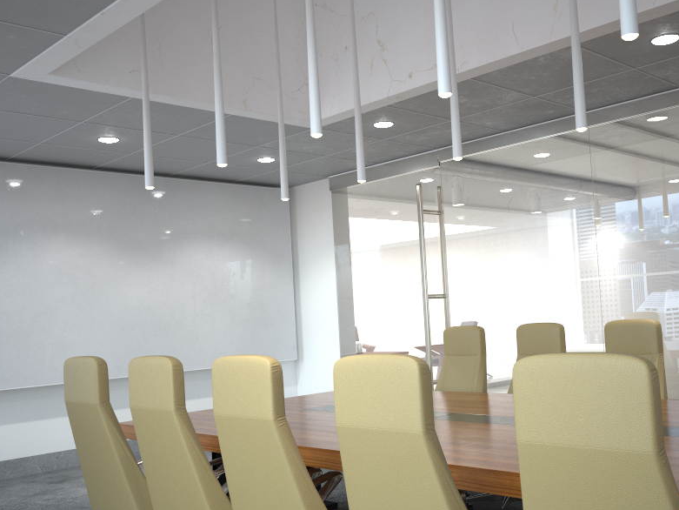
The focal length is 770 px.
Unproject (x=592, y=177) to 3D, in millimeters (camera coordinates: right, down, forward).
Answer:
(2589, -788, 7794)

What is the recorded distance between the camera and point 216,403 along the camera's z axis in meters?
3.41

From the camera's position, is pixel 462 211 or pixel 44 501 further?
pixel 462 211

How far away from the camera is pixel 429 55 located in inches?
260

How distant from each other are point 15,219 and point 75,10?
4.42 meters

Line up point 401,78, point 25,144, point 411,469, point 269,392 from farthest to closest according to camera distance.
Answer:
point 25,144 → point 401,78 → point 269,392 → point 411,469

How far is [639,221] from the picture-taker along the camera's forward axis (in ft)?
24.3

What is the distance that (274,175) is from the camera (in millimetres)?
10496

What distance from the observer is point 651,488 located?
6.41ft

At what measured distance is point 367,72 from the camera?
23.5 feet

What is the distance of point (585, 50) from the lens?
19.5 feet

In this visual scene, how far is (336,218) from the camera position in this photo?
35.1 feet

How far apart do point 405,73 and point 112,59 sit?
244 cm

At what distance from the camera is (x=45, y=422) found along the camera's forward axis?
349 inches

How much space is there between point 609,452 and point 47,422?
807cm

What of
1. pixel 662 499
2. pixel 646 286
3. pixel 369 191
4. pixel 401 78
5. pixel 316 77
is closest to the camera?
pixel 662 499

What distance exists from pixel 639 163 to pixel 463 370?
2.75m

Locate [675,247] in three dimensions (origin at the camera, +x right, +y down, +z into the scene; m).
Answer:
(3.18, -0.07, 7.13)

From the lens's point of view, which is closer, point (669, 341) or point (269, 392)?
point (269, 392)

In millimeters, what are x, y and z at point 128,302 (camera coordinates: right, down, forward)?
(-2549, 577, 9466)

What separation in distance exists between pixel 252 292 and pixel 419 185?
2914 mm

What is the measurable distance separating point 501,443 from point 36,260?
666 cm

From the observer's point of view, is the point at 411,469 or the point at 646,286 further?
the point at 646,286
